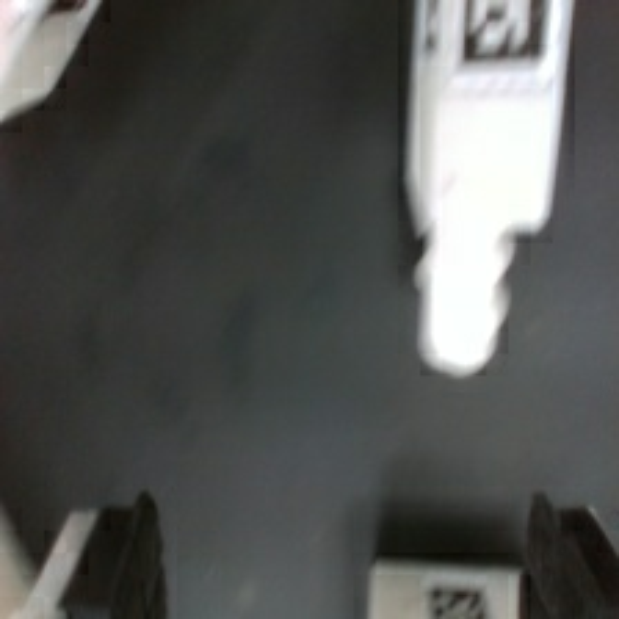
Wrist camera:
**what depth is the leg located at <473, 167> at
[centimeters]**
Around 13.1 cm.

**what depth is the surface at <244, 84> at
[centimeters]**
Around 13.7 cm.

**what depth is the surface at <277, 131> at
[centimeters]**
Around 14.0 cm.

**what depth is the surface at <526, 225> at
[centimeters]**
Around 13.8 cm.

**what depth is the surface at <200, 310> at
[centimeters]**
Around 15.4 cm.

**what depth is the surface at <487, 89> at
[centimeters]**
Around 12.6 cm.

